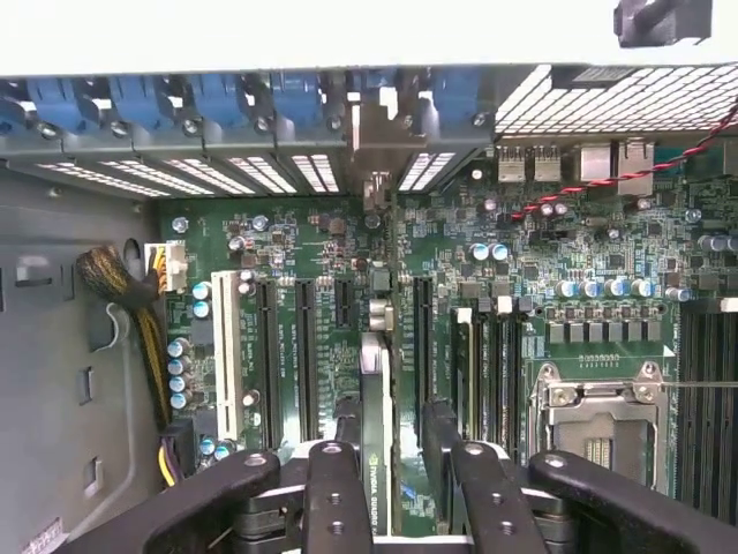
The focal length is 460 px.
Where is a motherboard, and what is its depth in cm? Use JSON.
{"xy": [542, 320], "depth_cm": 24.2}
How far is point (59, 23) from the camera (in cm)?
8.7
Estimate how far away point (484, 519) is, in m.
0.077
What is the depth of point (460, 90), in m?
0.115
